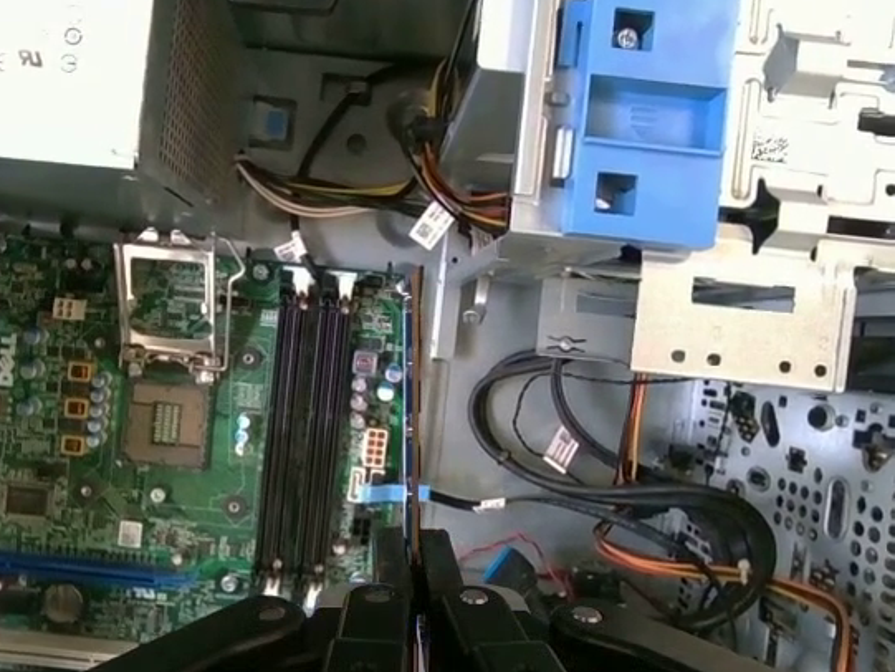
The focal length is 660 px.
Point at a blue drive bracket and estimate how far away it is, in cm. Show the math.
Position in the image: (647, 42)
Edges: (555, 80), (726, 98)
Size in pixels = √((726 - 555)² + (98 - 80)²) = 172 px
Physical size ≈ 4.5 cm
Depth = focal length × physical size / size in pixels = 660 × 4.5 / 172 = 17.3 cm
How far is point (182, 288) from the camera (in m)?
0.325
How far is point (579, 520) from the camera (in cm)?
33.8
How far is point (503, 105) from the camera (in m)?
0.204
